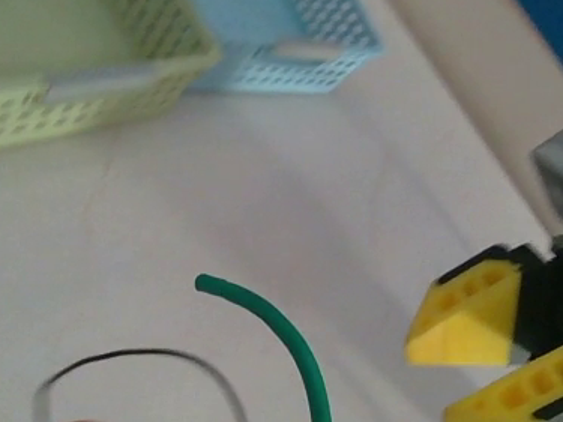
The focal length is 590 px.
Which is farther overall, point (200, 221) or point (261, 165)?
point (261, 165)

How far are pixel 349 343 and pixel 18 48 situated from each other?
1.119 feet

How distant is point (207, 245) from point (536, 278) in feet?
0.859

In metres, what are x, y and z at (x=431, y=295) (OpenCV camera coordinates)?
(0.071, 0.040, 0.274)

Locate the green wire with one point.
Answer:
(283, 338)

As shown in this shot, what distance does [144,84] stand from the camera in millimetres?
407

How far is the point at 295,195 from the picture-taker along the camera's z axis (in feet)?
1.760

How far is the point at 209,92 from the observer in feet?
1.786

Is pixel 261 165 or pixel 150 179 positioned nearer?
pixel 150 179

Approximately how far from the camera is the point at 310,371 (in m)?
0.088

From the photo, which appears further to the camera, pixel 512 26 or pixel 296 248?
pixel 512 26

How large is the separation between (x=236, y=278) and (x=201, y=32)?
18.7 cm

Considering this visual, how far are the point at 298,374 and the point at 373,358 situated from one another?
0.263 ft

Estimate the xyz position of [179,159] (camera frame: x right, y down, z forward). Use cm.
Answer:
(-8.2, -4.1, 48.8)

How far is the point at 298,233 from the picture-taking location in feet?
1.691

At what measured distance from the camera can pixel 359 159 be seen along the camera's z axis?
0.613 metres

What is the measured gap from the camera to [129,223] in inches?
17.05

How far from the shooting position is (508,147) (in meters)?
0.785
